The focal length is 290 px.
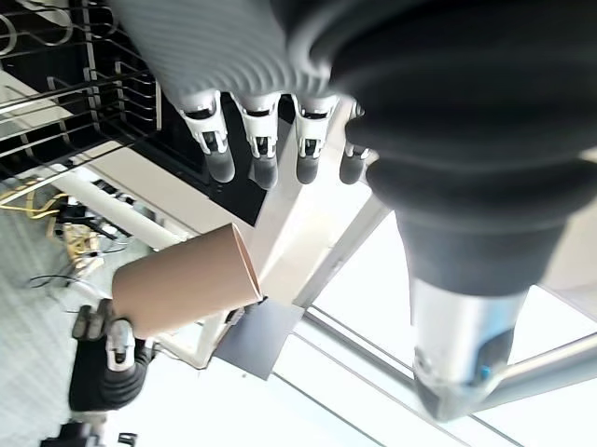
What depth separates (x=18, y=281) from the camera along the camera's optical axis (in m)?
1.031

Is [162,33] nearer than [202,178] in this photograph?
Yes

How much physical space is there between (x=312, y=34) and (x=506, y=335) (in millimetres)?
98

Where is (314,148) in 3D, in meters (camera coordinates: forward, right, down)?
(0.163, 0.005, -0.052)

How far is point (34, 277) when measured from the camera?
1.085m

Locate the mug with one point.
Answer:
[182,280]

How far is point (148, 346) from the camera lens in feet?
0.885

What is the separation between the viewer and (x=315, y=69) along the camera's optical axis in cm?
6.0

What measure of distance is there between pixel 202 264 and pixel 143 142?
0.325 meters

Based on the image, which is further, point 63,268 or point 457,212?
point 63,268

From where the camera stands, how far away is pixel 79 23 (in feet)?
1.123

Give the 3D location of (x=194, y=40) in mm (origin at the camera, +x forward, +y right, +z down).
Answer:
(61, -24, -42)

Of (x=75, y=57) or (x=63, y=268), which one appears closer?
(x=75, y=57)

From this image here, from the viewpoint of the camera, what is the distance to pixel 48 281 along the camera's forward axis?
116.2cm

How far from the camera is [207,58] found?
66 mm

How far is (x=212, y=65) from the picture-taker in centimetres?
6.9

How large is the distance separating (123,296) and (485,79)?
0.265 meters

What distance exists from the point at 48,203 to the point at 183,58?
3.983 ft
